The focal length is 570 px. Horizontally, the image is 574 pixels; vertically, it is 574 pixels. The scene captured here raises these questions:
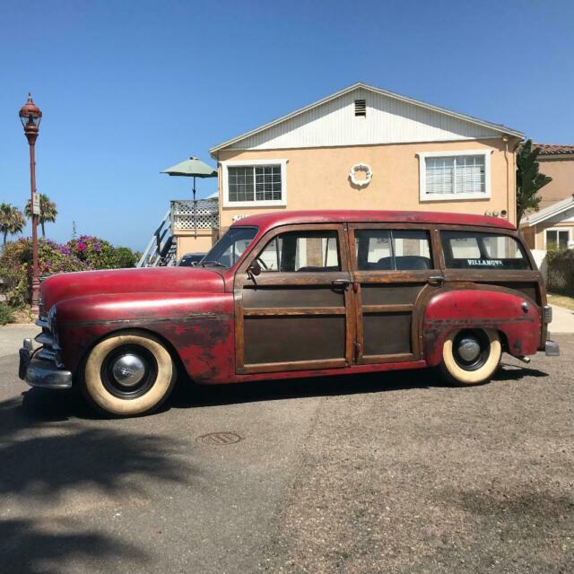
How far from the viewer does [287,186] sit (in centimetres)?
2006

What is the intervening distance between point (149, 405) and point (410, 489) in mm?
2417

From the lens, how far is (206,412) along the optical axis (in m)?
5.08

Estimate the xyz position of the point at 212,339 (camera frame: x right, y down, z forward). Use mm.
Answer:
(-655, 459, 4945)

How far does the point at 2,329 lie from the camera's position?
11367 mm

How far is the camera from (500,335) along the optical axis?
611 cm

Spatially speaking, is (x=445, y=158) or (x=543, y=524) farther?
(x=445, y=158)

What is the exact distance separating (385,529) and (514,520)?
71 cm

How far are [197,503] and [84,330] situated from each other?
6.58ft

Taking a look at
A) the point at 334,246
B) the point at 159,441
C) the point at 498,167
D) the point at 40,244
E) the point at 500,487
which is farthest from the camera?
the point at 498,167

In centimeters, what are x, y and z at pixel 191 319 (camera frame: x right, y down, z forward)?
(-83, 28, 489)

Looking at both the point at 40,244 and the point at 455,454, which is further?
the point at 40,244

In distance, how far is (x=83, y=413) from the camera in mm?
5000

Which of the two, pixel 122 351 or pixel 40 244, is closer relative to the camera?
pixel 122 351

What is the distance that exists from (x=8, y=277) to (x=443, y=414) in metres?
11.5

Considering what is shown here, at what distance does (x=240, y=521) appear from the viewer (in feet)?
9.68

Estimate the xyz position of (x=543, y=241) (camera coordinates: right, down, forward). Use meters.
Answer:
(12.54, -2.21, 27.59)

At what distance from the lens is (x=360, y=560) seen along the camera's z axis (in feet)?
8.54

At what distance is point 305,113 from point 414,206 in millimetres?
5039

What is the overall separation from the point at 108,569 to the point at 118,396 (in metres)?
2.37

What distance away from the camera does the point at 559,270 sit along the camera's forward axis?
2091 centimetres

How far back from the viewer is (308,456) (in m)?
3.91

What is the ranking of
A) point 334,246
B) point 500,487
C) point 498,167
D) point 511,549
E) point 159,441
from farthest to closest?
point 498,167 → point 334,246 → point 159,441 → point 500,487 → point 511,549
